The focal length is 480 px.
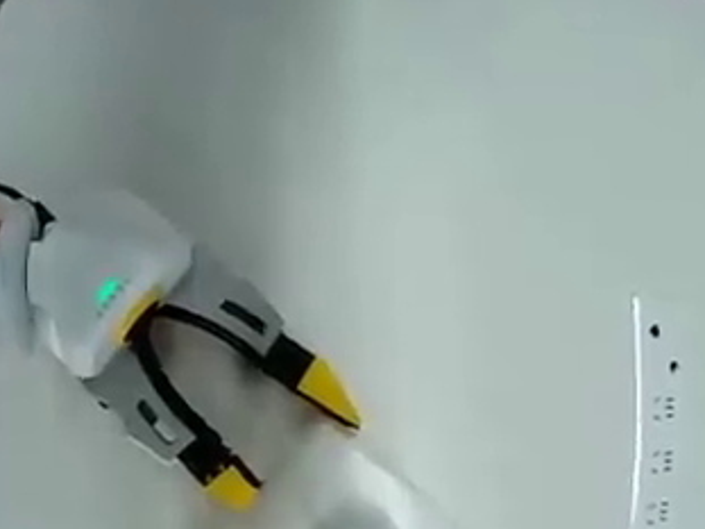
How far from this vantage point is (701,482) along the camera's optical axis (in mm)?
285

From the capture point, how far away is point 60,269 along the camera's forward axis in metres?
0.158

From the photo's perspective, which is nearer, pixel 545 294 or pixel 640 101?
pixel 545 294

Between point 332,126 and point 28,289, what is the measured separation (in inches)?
8.78

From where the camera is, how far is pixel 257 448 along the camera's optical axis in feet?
0.873

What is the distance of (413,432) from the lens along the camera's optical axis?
276 millimetres

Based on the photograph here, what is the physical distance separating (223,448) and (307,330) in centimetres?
9.0

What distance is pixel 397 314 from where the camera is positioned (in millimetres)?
293

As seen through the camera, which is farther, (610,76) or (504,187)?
(610,76)

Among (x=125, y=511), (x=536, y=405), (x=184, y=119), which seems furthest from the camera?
(x=184, y=119)

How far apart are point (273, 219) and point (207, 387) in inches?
4.42

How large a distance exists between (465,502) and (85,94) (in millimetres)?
407

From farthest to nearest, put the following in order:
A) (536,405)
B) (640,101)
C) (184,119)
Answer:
(640,101) → (184,119) → (536,405)

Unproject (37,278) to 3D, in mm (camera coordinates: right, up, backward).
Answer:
(-120, 2, -155)

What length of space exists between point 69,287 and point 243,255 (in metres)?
0.140

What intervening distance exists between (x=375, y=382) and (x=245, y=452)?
90mm

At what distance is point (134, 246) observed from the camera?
167mm

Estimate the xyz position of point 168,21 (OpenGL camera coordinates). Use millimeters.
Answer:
(-146, 210, -339)

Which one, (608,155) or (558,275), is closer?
(558,275)

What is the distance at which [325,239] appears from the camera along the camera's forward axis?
0.987 ft

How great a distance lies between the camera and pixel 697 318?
31.7 centimetres

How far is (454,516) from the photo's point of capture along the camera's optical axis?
0.870 feet

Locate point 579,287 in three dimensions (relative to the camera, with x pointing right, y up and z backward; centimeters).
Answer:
(15.8, -0.9, -31.0)
